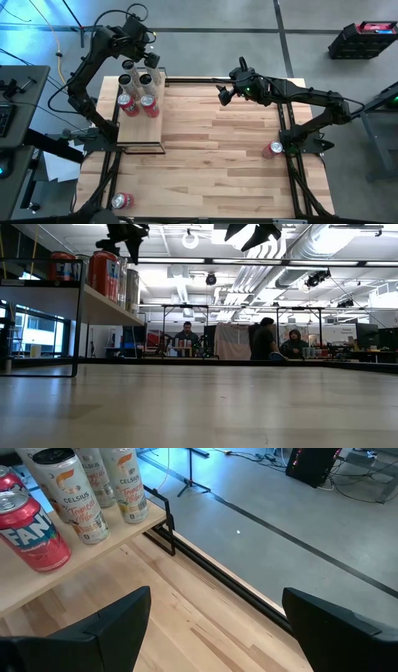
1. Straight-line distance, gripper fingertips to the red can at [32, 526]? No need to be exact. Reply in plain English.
The Euclidean distance from the gripper fingertips to the red can at [32, 526] is 12 in.
